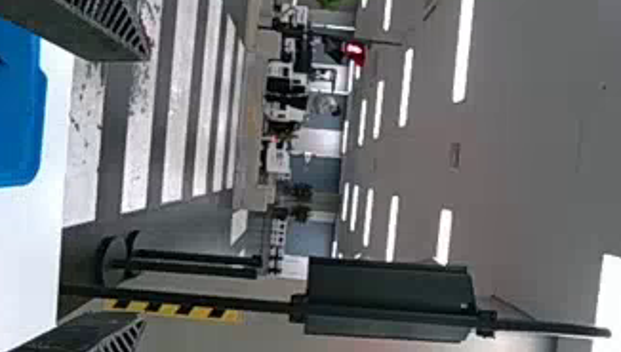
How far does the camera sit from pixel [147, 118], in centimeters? 279cm
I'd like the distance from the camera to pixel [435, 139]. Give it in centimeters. 491cm
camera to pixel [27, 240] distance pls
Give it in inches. 21in
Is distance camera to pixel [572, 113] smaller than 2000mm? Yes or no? no
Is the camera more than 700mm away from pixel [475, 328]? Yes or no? yes
